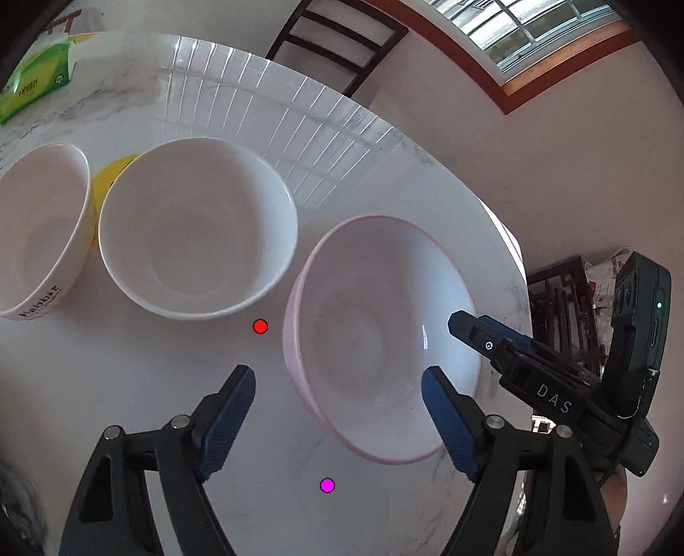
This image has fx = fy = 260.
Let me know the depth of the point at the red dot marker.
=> Somewhere near 7.1 inches.
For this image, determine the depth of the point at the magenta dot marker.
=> About 6.6 inches.
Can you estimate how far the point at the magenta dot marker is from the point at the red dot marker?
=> I'd say 5.4 inches.
